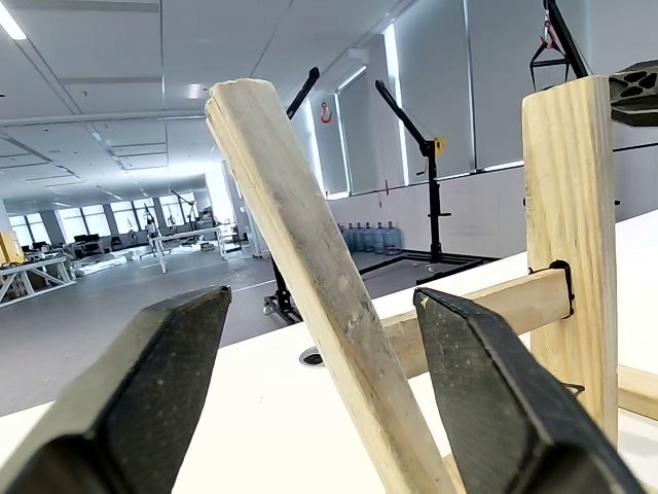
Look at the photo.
If I drew a straight line from point x=343, y=334 to point x=197, y=310, how long would it be (meters)?
Answer:
0.041 m
What's the 3D distance point x=300, y=202 to point x=382, y=464 (meters)?
Answer:
0.089 m
depth of point x=641, y=375
Report lengths in meters.
Answer:
0.253 m
Which lies at a shorter distance from the camera: point x=424, y=455 or point x=197, y=310?
Answer:
Point x=197, y=310
what depth is point x=343, y=334 at
Report lengths in meters.
Answer:
0.092 m
